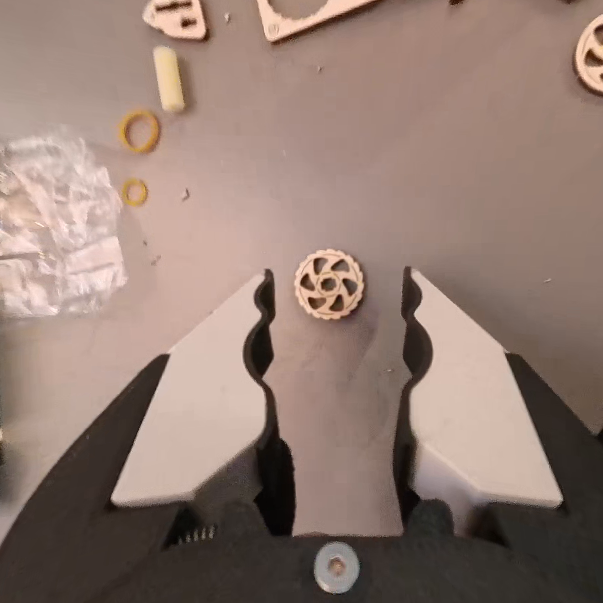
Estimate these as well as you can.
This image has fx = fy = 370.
### Would you say the surface at x=281, y=180 sits under 10 centimetres away from the camera? Write 1 for yes and 0 for no.
0

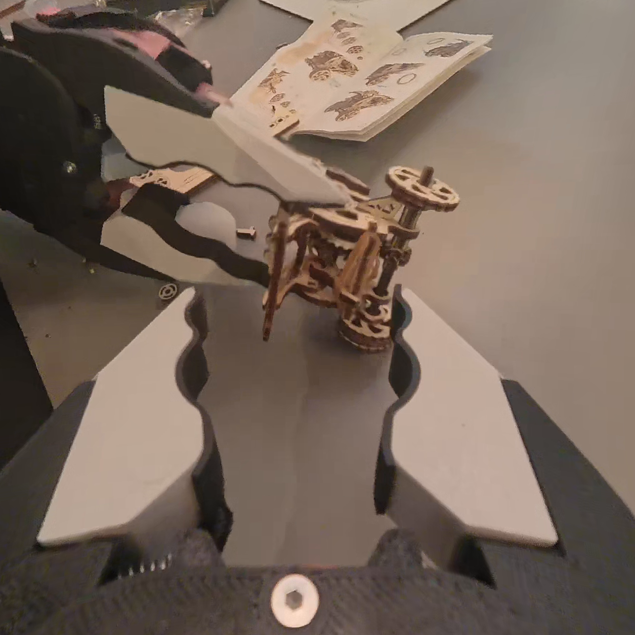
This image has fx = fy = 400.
### Would you say the surface at x=390, y=472 sits under 20 centimetres away from the camera? Write 1 for yes and 0 for no.
1

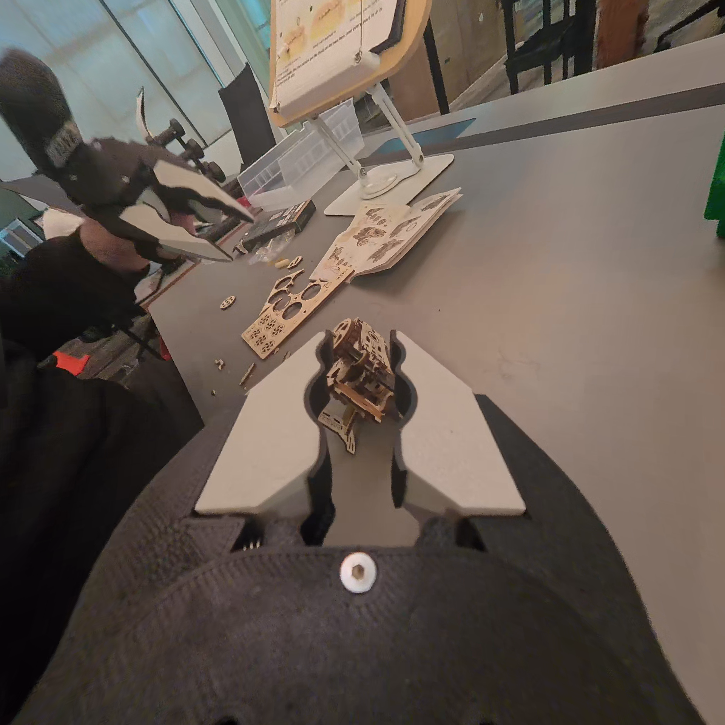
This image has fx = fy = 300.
### Would you say the surface at x=416, y=488 sits under 5 centimetres away from the camera? Write 1 for yes and 0 for no.
0

